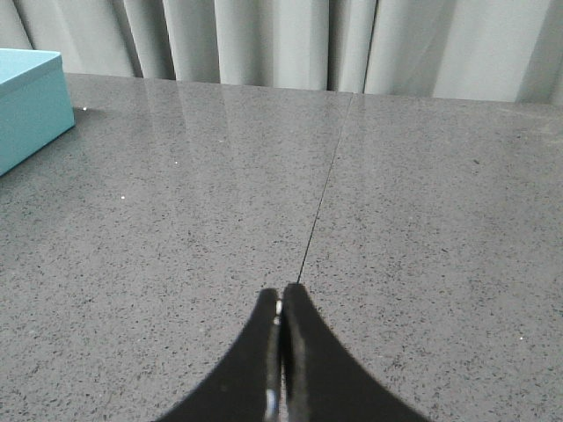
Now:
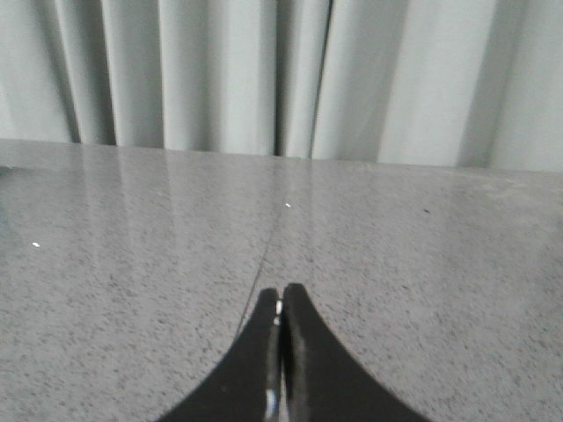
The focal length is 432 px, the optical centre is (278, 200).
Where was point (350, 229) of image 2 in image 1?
[398, 183]
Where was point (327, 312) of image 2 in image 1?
[371, 274]
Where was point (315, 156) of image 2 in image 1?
[368, 91]
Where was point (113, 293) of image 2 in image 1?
[193, 249]
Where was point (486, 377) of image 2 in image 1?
[504, 343]
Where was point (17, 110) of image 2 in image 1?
[81, 44]
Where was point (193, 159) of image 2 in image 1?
[249, 97]
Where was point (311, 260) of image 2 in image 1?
[360, 219]
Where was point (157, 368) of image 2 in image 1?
[233, 321]
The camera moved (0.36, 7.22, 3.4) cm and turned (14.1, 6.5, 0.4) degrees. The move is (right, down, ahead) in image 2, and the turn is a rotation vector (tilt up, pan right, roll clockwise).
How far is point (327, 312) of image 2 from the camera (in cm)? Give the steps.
Same point in image 1: (371, 274)
Lens distortion: small
Without the rotation = (371, 274) rotated by (-14.1, -6.5, -0.4) degrees = (327, 388)
Disparity in y = 388 − 312 = 76 px
Pixels from centre = 388 − 200 = 188 px
Depth = (focal length × move down − pixels from centre × move ahead) ÷ disparity = (432 × 7.22 − 188 × 3.4) ÷ 76 = (3119.04 − 639.2) ÷ 76 = 2479.84 ÷ 76 = 32.6 cm
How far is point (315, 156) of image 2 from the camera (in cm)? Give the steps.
Same point in image 1: (368, 91)
Lens distortion: small
Without the rotation = (368, 91) rotated by (-14.1, -6.5, -0.4) degrees = (315, 200)
Disparity in y = 200 − 156 = 44 px
Pixels from centre = 200 − 200 = 0 px
Depth = (focal length × move down − pixels from centre × move ahead) ÷ disparity = (432 × 7.22 − 0 × 3.4) ÷ 44 = (3119.04 − 0) ÷ 44 = 3119.04 ÷ 44 = 70.9 cm
